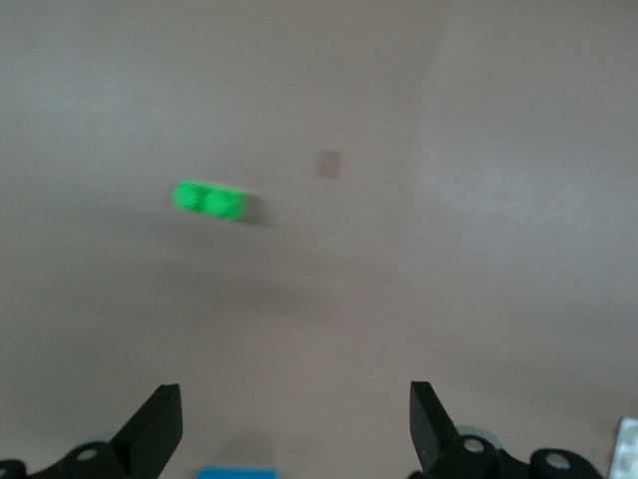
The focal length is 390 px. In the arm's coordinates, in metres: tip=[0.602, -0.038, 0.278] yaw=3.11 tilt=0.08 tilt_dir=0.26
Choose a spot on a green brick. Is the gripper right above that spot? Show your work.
Green brick: pixel (195, 197)
Going straight down, the gripper lands at: (333, 269)
Gap right in the picture: about -0.140 m
Gap up in the picture: about 0.086 m
Picture right, in the arm's axes = (cos(yaw), sin(yaw)) = (cos(3.11), sin(3.11)) = (-1.000, 0.032)
Picture up, in the arm's axes = (-sin(yaw), cos(yaw)) = (-0.032, -1.000)
Move = gap right * picture right + gap up * picture up = -0.140 * (-1.000, 0.032) + 0.086 * (-0.032, -1.000) = (0.137, -0.090) m
Goal = tip + move = (0.602, -0.038) + (0.137, -0.090) = (0.739, -0.128) m
Length of the move = sqrt(0.137^2 + (-0.090)^2) = 0.164 m
Lined up (within 0.02 m)? 0.164 >= 0.02, so no
